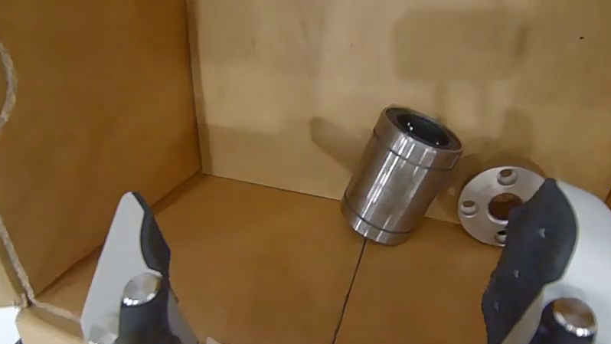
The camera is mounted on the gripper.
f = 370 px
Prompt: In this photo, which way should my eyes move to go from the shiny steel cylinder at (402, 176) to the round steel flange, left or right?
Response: Right

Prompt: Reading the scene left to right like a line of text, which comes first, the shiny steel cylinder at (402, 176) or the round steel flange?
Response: The shiny steel cylinder

